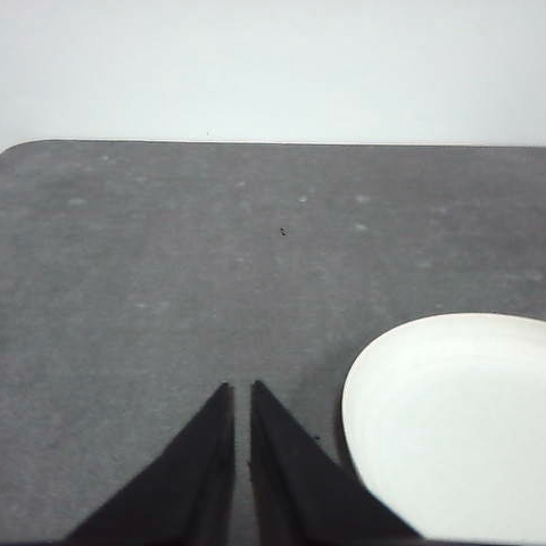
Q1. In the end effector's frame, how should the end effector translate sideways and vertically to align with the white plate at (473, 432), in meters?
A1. 0.125 m to the right, 0.111 m down

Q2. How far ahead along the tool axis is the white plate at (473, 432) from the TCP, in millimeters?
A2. 131 mm

